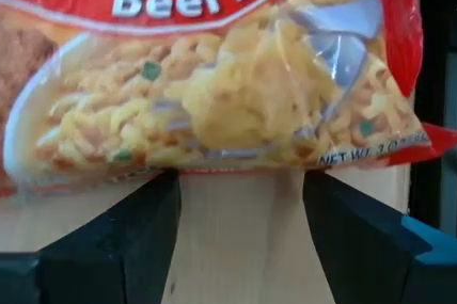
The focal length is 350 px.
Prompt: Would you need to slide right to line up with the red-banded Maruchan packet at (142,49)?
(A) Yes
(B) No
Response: B

